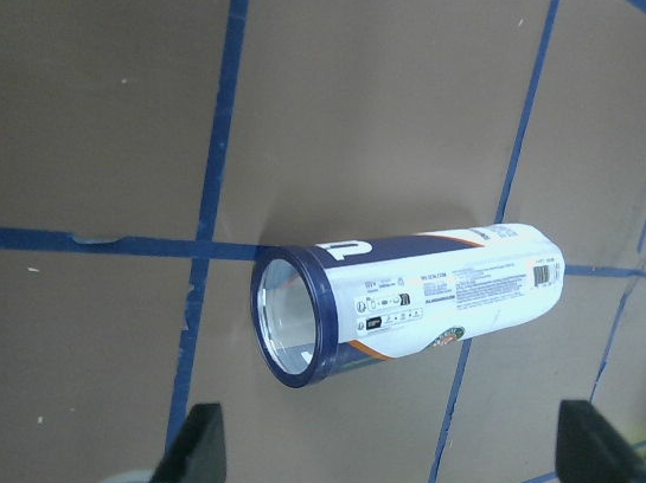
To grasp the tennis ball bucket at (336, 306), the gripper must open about 68 millimeters.
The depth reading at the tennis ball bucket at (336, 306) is 274 millimeters.
